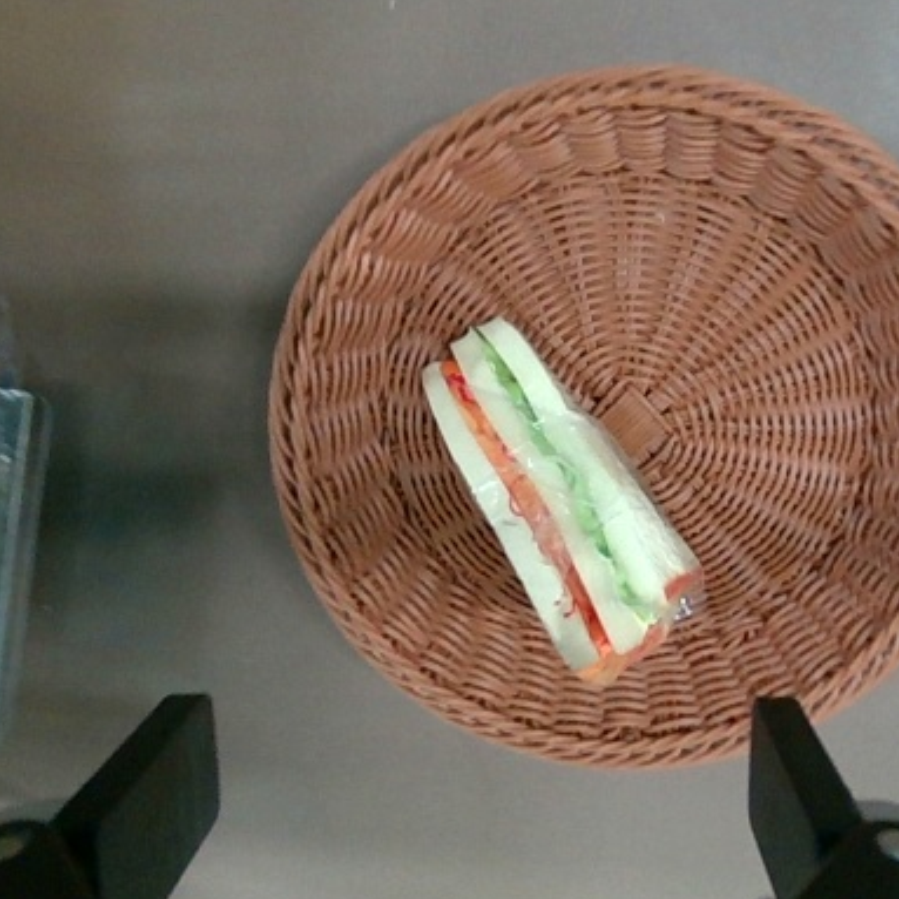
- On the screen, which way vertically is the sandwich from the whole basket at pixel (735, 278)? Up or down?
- down
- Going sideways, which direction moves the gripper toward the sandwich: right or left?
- right
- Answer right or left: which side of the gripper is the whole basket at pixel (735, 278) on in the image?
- right
